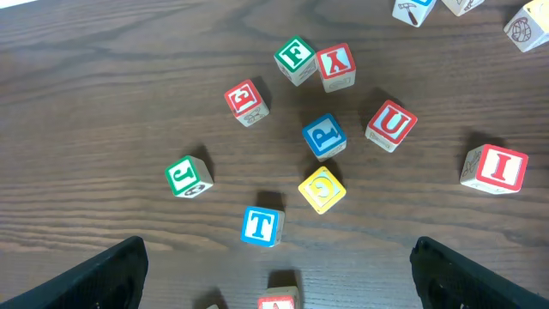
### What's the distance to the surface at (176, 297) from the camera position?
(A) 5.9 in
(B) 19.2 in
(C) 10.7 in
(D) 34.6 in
(C)

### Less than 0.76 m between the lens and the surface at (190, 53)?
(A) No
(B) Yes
(B)

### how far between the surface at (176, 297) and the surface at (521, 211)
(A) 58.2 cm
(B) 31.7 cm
(B)

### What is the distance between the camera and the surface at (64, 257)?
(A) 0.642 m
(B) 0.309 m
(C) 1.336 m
(B)

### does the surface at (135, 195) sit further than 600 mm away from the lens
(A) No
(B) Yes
(A)

